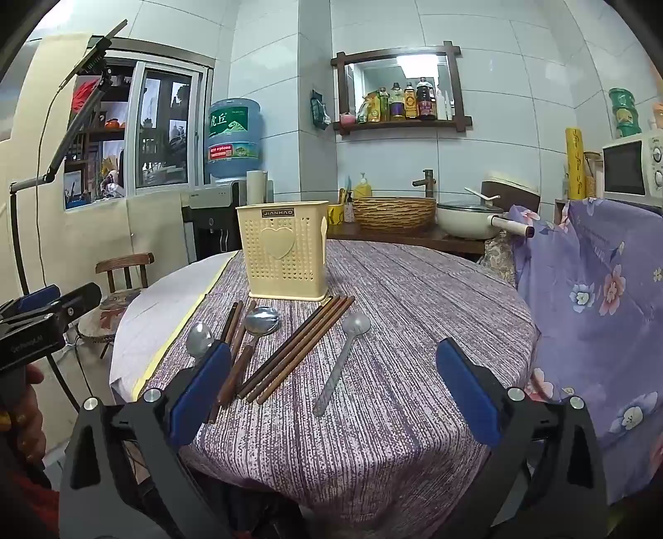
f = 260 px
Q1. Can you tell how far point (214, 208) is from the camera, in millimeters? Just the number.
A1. 1010

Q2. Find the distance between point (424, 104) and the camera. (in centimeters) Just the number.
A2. 101.7

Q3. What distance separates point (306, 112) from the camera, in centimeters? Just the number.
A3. 108.0

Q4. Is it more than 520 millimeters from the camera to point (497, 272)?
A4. yes

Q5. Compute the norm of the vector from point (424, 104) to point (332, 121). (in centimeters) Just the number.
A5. 54.8

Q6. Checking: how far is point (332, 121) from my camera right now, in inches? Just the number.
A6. 51.7

